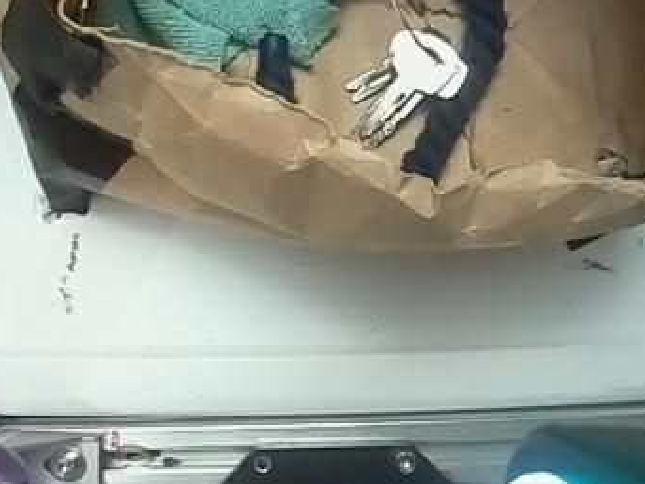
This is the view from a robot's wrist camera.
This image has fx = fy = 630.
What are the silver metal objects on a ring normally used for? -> They are used to open and close locks.
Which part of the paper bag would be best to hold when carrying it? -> Its dark rope handles.
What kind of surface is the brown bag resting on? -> It is resting on a smooth white surface with some dark marks.
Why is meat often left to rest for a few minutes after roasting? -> Resting helps the meat keep its juices when it is cut.
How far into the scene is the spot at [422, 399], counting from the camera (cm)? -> Looking through the camera, the spot at [422, 399] is about 28.5 centimetres away.
